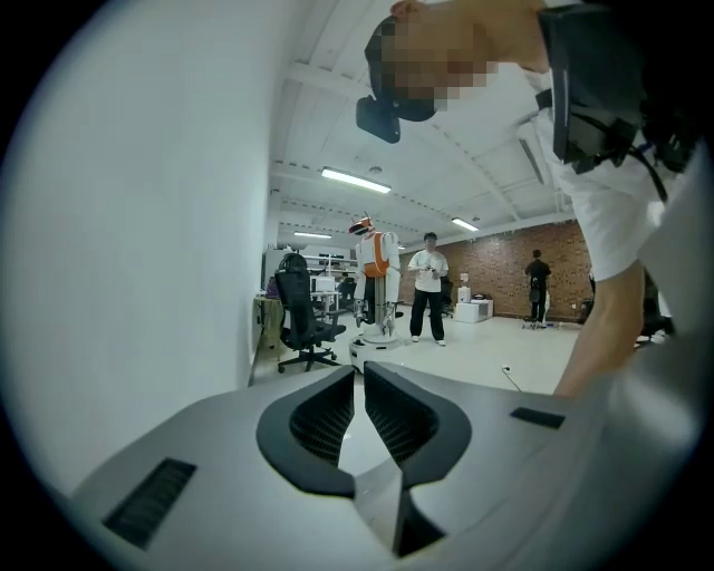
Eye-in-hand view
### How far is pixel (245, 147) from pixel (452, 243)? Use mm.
5710 mm

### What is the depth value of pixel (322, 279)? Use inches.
99.2 in

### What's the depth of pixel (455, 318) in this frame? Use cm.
387.2 cm

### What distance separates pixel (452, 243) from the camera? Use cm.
502.3 cm

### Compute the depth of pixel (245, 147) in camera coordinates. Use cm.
70.0 cm

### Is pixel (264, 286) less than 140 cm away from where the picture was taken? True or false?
false

